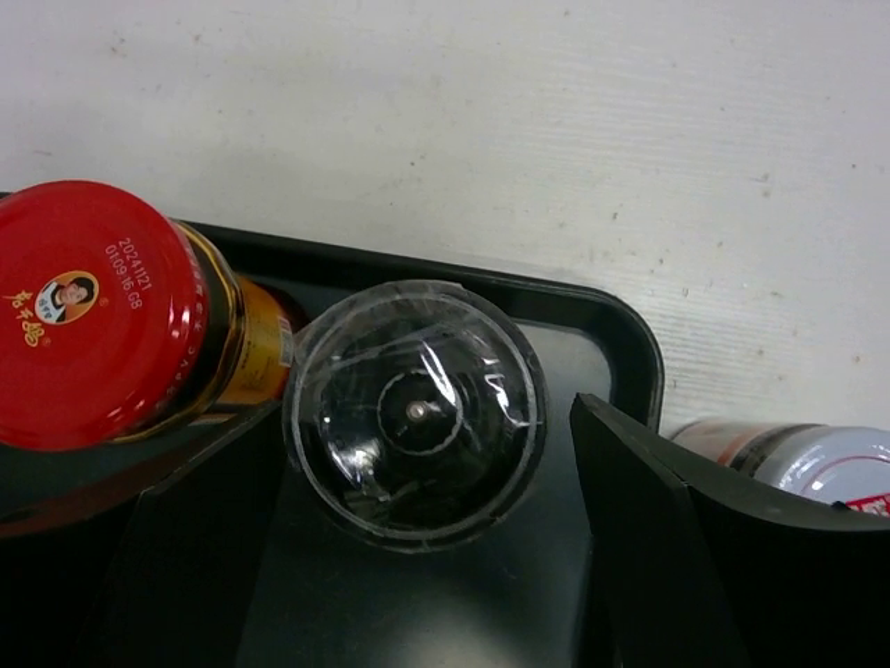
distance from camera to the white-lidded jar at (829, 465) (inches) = 6.2
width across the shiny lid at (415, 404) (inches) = 2.4
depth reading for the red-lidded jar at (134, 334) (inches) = 5.0
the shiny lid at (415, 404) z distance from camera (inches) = 5.0
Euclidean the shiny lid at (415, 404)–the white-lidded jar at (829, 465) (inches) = 5.0
